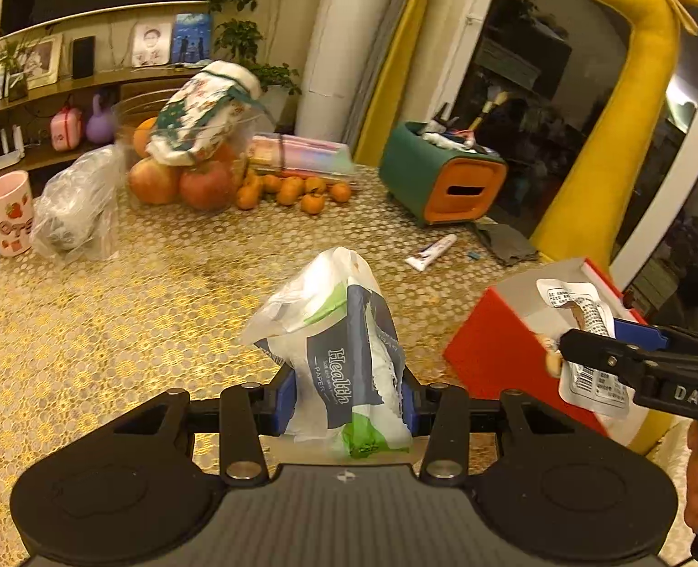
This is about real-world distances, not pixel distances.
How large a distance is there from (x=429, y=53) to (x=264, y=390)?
5.540 ft

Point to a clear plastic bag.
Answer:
[75,211]

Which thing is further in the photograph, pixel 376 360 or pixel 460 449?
pixel 376 360

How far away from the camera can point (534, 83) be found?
1684 millimetres

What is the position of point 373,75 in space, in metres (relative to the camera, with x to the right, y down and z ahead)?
(0.119, -0.968, 1.377)

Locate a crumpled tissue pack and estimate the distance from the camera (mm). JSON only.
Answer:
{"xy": [336, 348], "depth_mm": 123}

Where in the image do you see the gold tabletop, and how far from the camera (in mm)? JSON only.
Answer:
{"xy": [119, 312], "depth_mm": 302}

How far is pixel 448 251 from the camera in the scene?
1.758 feet

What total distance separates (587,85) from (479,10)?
1456mm

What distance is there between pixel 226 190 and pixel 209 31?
4.947 ft

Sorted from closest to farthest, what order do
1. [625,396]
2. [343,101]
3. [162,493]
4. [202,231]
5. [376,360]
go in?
[162,493] → [376,360] → [625,396] → [202,231] → [343,101]

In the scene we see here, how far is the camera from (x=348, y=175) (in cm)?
56.2

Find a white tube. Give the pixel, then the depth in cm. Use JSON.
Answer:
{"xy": [430, 253], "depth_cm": 49.6}

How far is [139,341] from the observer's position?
287 millimetres

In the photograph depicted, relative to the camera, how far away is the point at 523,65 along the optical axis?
1.537 metres

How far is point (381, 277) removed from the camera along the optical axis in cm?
44.5

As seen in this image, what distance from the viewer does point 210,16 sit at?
1213mm

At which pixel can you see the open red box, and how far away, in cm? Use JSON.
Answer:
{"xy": [493, 348], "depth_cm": 30.7}

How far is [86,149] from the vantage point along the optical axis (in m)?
1.112

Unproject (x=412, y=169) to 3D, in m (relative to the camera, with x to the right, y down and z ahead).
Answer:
(0.100, -0.181, 0.515)

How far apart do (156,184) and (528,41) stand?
82.87 inches

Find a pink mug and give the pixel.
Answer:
(8, 211)

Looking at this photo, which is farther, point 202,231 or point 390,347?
point 202,231
